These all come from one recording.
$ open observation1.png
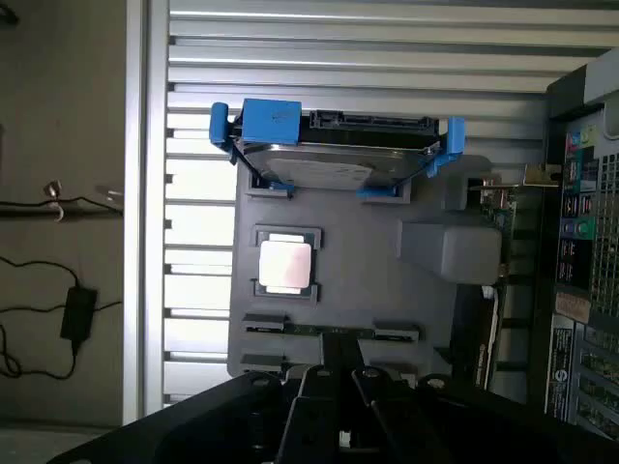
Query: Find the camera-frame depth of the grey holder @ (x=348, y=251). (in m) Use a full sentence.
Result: The grey holder @ (x=348, y=251) is at a depth of 0.327 metres.
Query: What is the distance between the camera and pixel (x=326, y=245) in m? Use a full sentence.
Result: In camera coordinates, pixel (x=326, y=245) has a depth of 0.327 metres.
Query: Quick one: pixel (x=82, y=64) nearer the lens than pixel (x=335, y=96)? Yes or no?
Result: No
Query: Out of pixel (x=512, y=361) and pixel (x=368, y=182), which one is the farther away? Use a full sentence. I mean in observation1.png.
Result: Of pixel (x=512, y=361) and pixel (x=368, y=182), the more distant from the viewpoint is pixel (x=512, y=361).
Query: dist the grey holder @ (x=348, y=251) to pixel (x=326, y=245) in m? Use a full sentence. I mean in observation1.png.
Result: The grey holder @ (x=348, y=251) and pixel (x=326, y=245) sit about 0.020 metres from each other.
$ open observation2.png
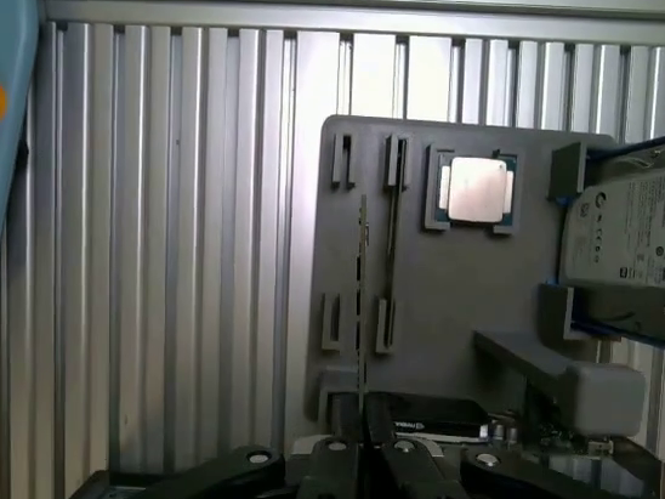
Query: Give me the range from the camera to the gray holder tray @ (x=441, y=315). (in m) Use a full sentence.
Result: From where the picture was taken, the gray holder tray @ (x=441, y=315) is about 0.337 metres away.
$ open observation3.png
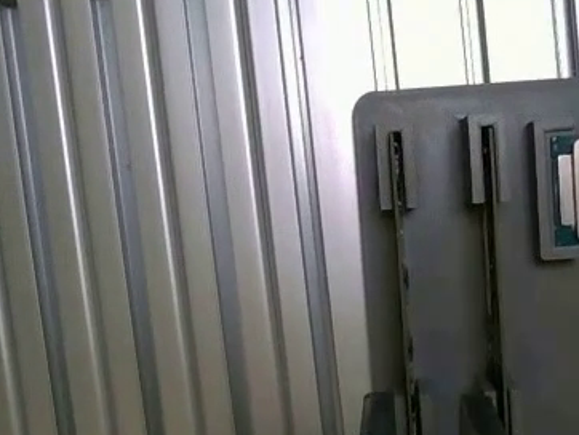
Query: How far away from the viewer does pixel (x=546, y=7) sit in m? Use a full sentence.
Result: The distance from the camera to pixel (x=546, y=7) comes out to 0.261 metres.
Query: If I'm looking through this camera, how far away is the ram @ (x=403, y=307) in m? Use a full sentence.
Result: The image puts the ram @ (x=403, y=307) at a depth of 0.260 metres.
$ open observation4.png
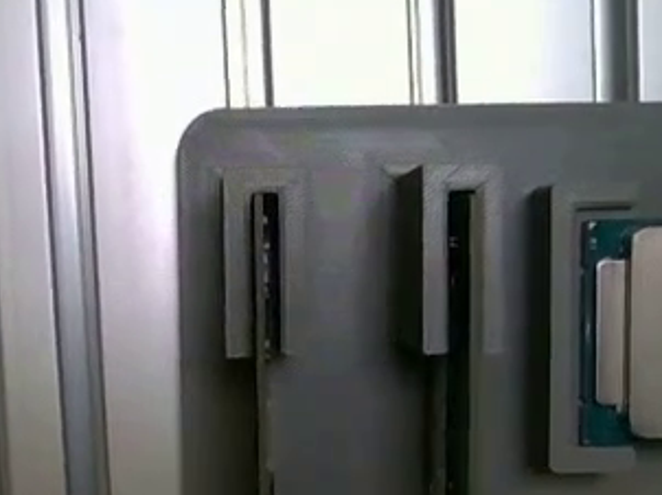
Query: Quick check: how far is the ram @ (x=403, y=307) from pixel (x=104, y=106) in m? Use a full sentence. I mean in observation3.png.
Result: Pixel (x=104, y=106) lies at a distance from the ram @ (x=403, y=307) of about 0.157 metres.
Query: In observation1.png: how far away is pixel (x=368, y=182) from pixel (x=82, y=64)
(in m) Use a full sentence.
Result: Measured point to point, pixel (x=82, y=64) and pixel (x=368, y=182) are 1.262 metres apart.
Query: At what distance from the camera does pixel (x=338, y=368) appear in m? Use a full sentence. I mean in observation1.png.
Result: From where the picture was taken, pixel (x=338, y=368) is about 0.117 metres away.
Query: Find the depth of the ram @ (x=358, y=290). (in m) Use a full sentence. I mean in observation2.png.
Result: The depth at the ram @ (x=358, y=290) is 0.313 metres.
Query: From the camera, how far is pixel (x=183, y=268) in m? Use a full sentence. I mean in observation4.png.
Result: The camera sees pixel (x=183, y=268) at a depth of 0.182 metres.
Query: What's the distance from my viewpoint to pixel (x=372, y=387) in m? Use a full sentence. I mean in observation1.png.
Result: Pixel (x=372, y=387) lies at roughly 0.103 metres from the camera.
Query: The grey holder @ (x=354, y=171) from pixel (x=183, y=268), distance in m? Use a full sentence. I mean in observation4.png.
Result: The 3D distance between the grey holder @ (x=354, y=171) and pixel (x=183, y=268) comes to 0.041 metres.
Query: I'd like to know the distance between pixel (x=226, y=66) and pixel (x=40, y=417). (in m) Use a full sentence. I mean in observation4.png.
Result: The vector from pixel (x=226, y=66) to pixel (x=40, y=417) has a length of 0.086 metres.
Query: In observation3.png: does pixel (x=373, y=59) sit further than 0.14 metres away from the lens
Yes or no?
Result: Yes
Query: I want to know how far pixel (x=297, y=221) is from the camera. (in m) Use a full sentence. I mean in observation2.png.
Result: The z-distance from the camera to pixel (x=297, y=221) is 0.339 metres.
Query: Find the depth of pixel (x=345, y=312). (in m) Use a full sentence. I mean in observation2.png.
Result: Pixel (x=345, y=312) lies at roughly 0.330 metres from the camera.
